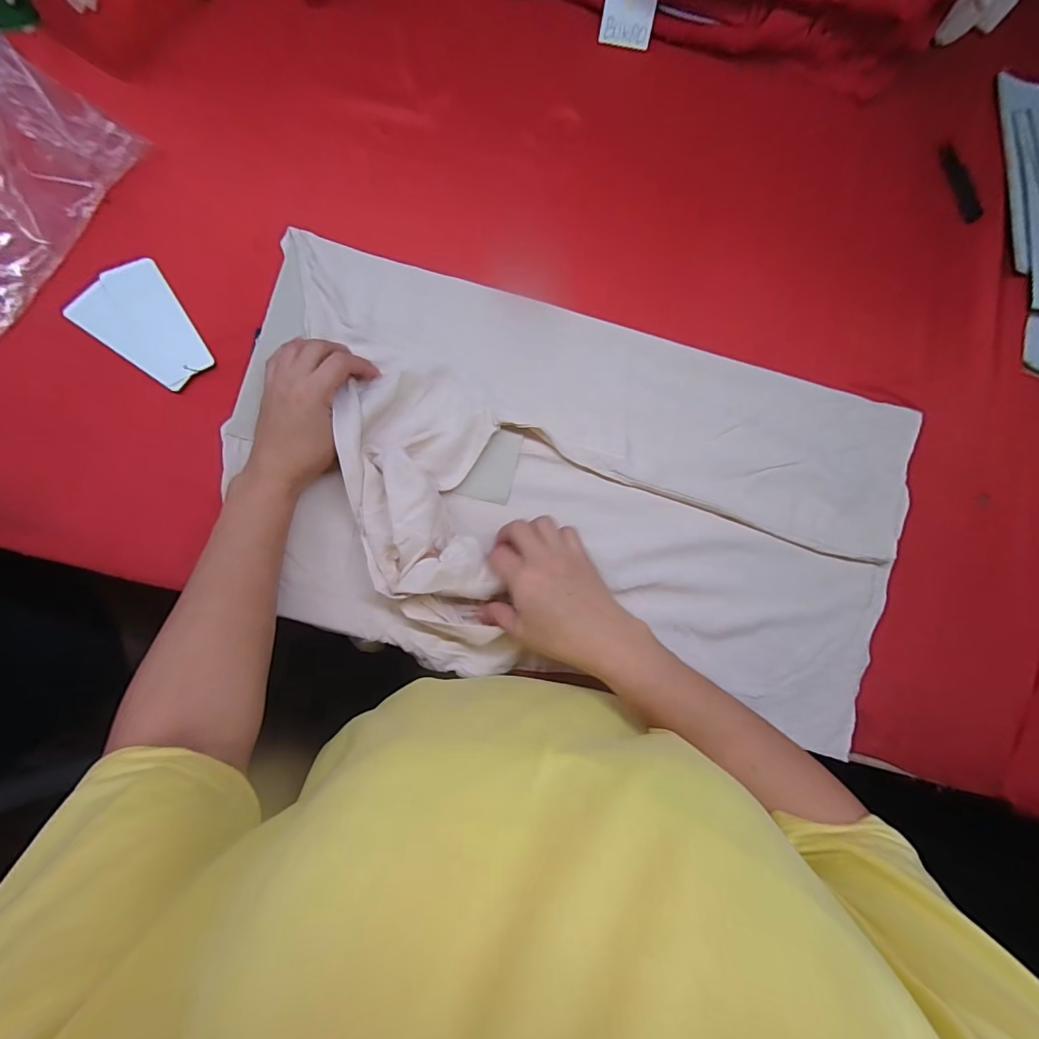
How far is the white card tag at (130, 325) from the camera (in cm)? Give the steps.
Edges: (99, 274), (195, 376)
True span: about 12.4 cm
Span in pixels = sqrt((195 - 99)^2 + (376 - 274)^2) = 140 px
Focal length: about 450 px
Depth = focal length * true span / span in pixels = 450 * 12.4 / 140 = 39.9 cm
